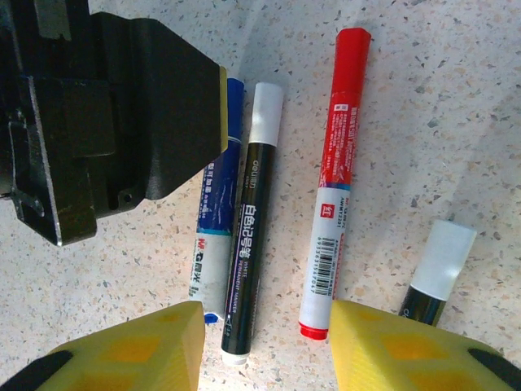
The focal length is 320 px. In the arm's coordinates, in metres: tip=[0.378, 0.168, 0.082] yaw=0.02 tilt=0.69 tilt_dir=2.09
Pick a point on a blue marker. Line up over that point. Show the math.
Blue marker: at (212, 252)
Where the gripper would land: (312, 290)
Offset right in the picture ≈ -0.053 m
Offset up in the picture ≈ 0.017 m
Picture right, in the arm's axes = (cos(yaw), sin(yaw)) = (cos(0.02), sin(0.02)) = (1.000, 0.020)
Picture up, in the arm's axes = (-sin(yaw), cos(yaw)) = (-0.020, 1.000)
Move = offset right * picture right + offset up * picture up = -0.053 * (1.000, 0.020) + 0.017 * (-0.020, 1.000) = (-0.053, 0.016) m
New position = tip + move = (0.378, 0.168) + (-0.053, 0.016) = (0.325, 0.184) m
Length of the move = sqrt((-0.053)^2 + 0.016^2) = 0.055 m
Lined up before the move (within 0.02 m)? 0.055 >= 0.02, so no
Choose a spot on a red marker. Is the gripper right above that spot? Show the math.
Red marker: at (324, 258)
Where the gripper would land: (312, 290)
Offset right in the picture ≈ 0.006 m
Offset up in the picture ≈ 0.014 m
Picture right, in the arm's axes = (cos(yaw), sin(yaw)) = (cos(0.02), sin(0.02)) = (1.000, 0.020)
Picture up, in the arm's axes = (-sin(yaw), cos(yaw)) = (-0.020, 1.000)
Move = offset right * picture right + offset up * picture up = 0.006 * (1.000, 0.020) + 0.014 * (-0.020, 1.000) = (0.006, 0.014) m
New position = tip + move = (0.378, 0.168) + (0.006, 0.014) = (0.384, 0.182) m
Length of the move = sqrt(0.006^2 + 0.014^2) = 0.015 m
Lined up (within 0.02 m)? 0.015 < 0.02, so yes
